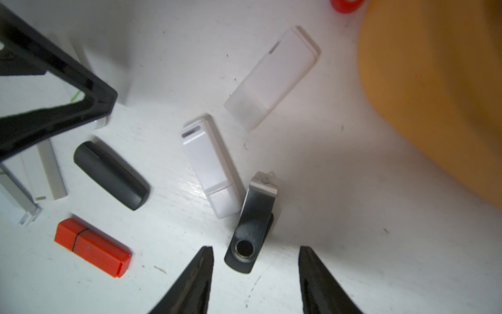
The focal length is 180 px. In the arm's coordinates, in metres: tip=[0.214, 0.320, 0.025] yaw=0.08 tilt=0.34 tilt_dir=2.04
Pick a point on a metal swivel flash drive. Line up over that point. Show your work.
Metal swivel flash drive: pixel (252, 220)
Where the gripper would land: (253, 245)
Error right in the picture ~ 0.000 m
Error up in the picture ~ 0.015 m
Picture right, in the arm's axes = (cos(yaw), sin(yaw)) = (cos(0.08), sin(0.08)) = (0.997, 0.080)
Picture up, in the arm's axes = (-sin(yaw), cos(yaw)) = (-0.080, 0.997)
Move = error right * picture right + error up * picture up = 0.000 * (0.997, 0.080) + 0.015 * (-0.080, 0.997) = (-0.001, 0.015) m
Goal = tip + move = (0.214, 0.320) + (-0.001, 0.015) = (0.213, 0.335) m
Distance to move = sqrt((-0.001)**2 + 0.015**2) = 0.015 m
Lined up before the move (within 0.02 m)? 0.015 < 0.02, so yes
